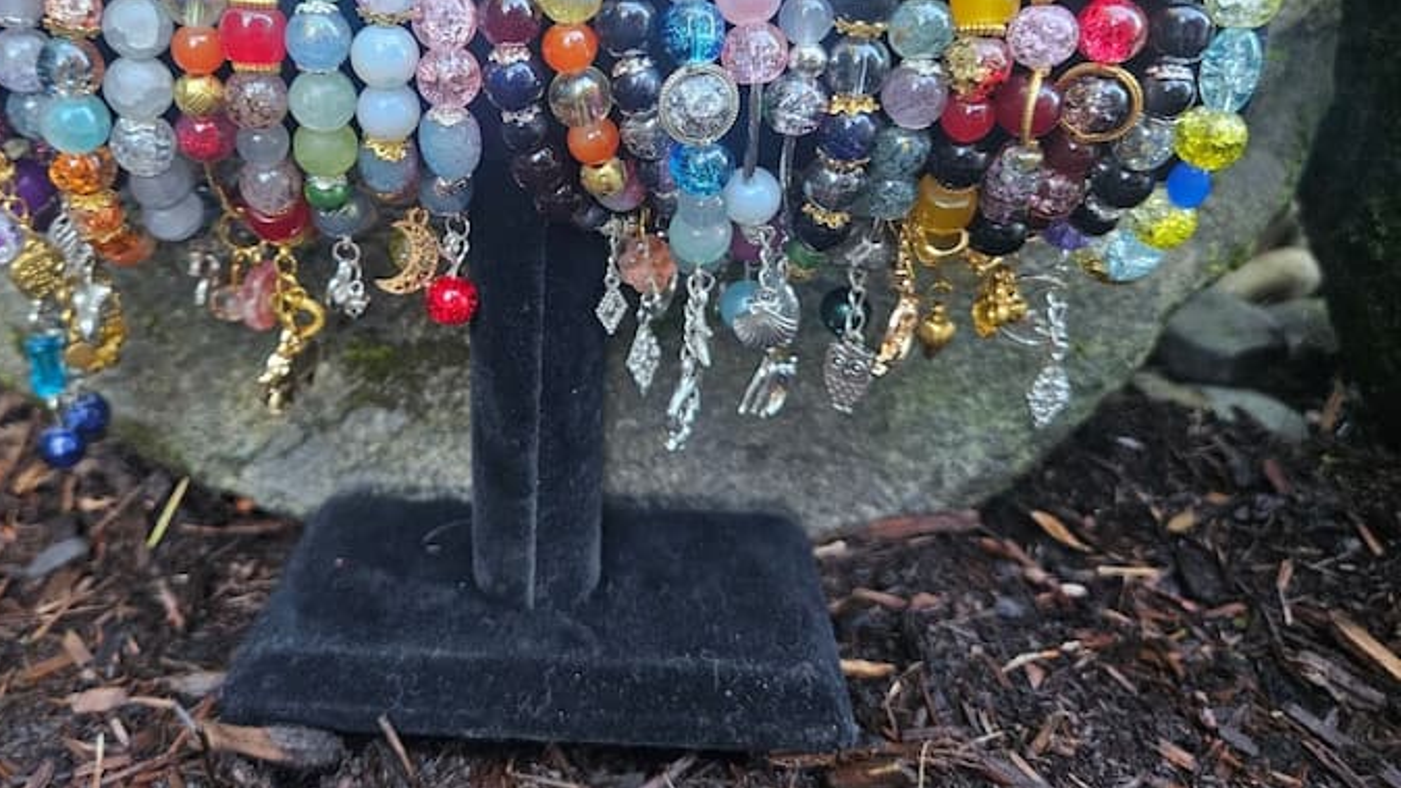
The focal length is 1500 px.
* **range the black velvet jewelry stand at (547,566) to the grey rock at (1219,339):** 23.0 cm
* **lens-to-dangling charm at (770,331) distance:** 31.1 cm
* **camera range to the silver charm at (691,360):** 32.1 cm
